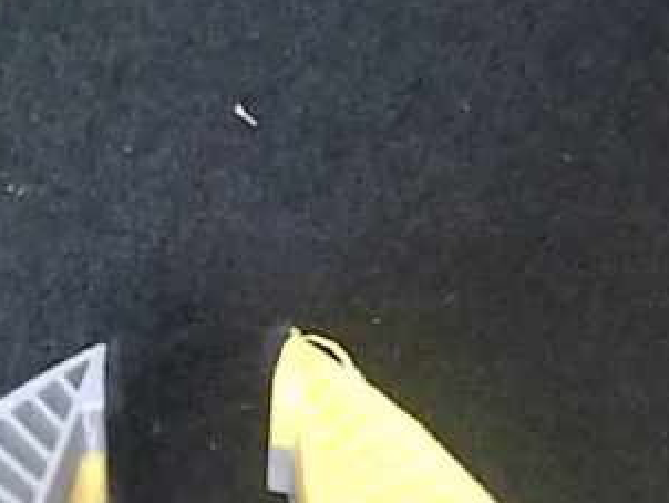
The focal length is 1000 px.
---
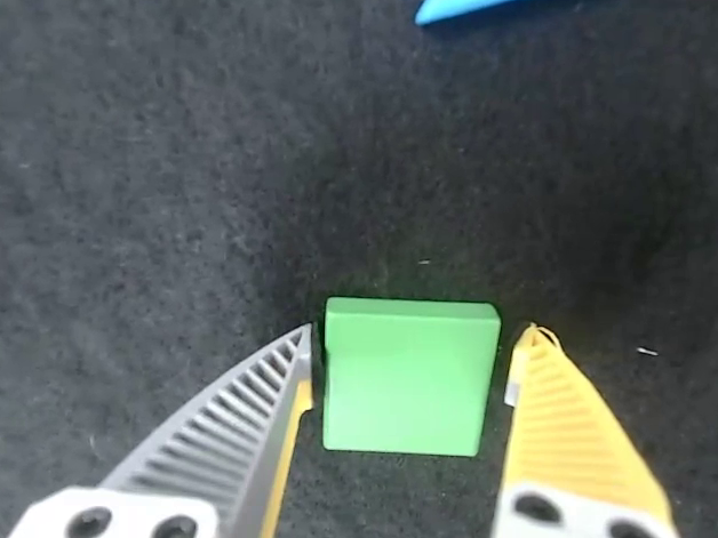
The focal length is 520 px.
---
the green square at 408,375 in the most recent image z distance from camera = 0.105 metres
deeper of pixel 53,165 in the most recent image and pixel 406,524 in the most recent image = Pixel 406,524 in the most recent image
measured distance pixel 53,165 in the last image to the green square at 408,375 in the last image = 0.080 metres
